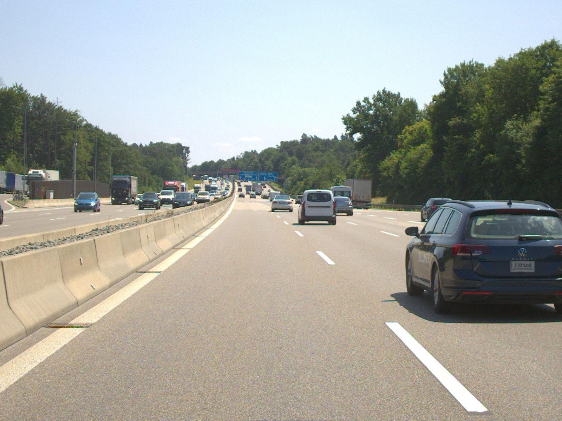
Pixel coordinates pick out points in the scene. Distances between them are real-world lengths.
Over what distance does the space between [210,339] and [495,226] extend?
11.1 feet

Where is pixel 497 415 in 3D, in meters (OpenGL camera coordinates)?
(1.52, -1.43, -8.44)

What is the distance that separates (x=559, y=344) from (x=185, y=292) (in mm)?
7887

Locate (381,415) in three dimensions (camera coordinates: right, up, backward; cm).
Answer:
(70, -142, -842)

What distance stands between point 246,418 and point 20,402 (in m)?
1.76

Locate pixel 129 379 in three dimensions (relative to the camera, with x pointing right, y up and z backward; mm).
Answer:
(-1270, -1412, -10112)

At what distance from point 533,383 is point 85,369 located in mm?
3856

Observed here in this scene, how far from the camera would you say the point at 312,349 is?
1193 cm

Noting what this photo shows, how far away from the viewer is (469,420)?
26.7ft

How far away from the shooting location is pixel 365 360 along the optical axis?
11.1 metres

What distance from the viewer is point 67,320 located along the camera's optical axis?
1462cm

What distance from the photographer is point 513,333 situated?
44.0ft

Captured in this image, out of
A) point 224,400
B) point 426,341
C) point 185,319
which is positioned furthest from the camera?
point 185,319

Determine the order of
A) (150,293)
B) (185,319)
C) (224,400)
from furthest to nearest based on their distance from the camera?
(150,293) > (185,319) > (224,400)

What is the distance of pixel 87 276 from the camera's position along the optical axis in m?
17.6

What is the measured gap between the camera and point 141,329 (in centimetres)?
1375

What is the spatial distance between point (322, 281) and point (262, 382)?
11514 mm

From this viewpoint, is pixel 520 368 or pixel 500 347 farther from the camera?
pixel 500 347

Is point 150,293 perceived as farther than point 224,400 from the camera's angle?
Yes

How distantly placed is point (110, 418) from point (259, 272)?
1557cm

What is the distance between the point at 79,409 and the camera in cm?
856

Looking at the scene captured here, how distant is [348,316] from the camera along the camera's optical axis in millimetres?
15224
